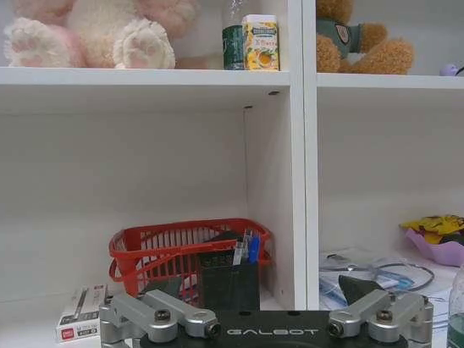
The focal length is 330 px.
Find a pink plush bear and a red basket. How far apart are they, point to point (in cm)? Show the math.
Pink plush bear: pixel (122, 34), depth ≈ 39.0 cm
Red basket: pixel (148, 253), depth ≈ 46.2 cm
Difference in the image plane ≈ 27.0 cm
Depth difference = 46.2 - 39.0 = 7.2 cm
Straight-line distance = sqrt(difference in the image plane^2 + depth difference^2) = sqrt(27.0^2 + 7.2^2) = 27.9 cm
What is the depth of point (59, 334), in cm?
44.8
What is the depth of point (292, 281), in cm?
47.8
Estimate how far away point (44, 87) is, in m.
0.368
